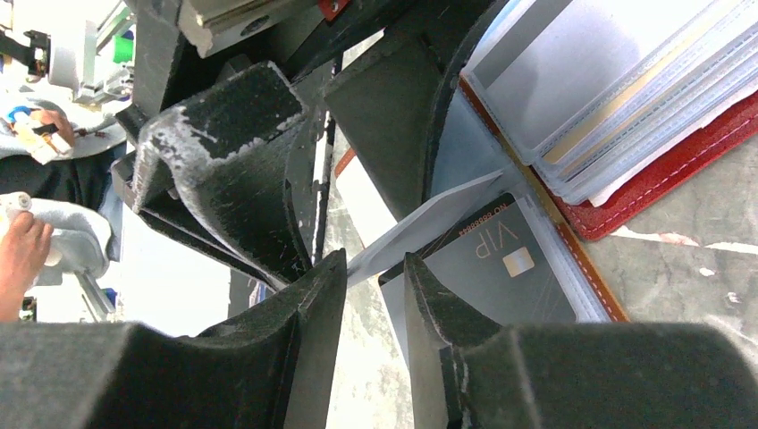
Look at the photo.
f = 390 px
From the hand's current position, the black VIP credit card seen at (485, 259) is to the right.
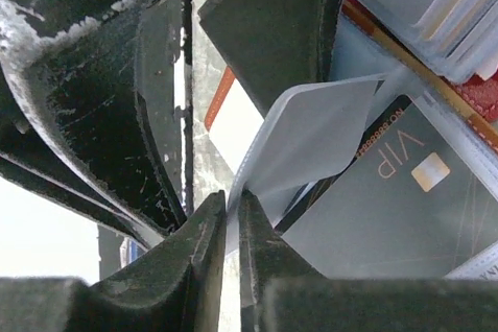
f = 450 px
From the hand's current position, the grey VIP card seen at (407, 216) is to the right.
